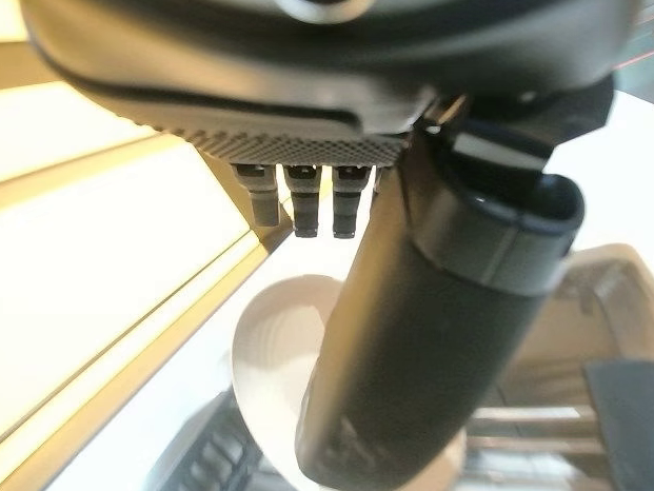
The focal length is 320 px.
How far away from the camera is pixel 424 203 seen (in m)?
0.056

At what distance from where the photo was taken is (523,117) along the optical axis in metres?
0.053

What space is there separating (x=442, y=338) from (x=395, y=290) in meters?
0.013

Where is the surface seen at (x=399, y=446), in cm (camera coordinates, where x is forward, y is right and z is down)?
(7.5, 1.7, 4.8)

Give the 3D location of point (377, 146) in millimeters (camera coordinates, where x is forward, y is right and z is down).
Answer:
(72, 11, -22)

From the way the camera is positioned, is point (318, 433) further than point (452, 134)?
Yes

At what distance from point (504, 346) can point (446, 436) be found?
0.028m

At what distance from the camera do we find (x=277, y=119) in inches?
2.49

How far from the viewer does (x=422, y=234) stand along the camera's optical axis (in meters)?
0.056

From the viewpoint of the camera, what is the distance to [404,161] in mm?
61

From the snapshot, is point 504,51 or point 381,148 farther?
point 381,148

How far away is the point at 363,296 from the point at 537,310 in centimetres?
3.3

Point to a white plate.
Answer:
(276, 341)

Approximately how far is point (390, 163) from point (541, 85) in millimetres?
35

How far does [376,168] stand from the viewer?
0.326 ft

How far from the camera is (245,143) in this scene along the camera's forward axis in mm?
76

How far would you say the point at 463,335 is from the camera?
0.197ft
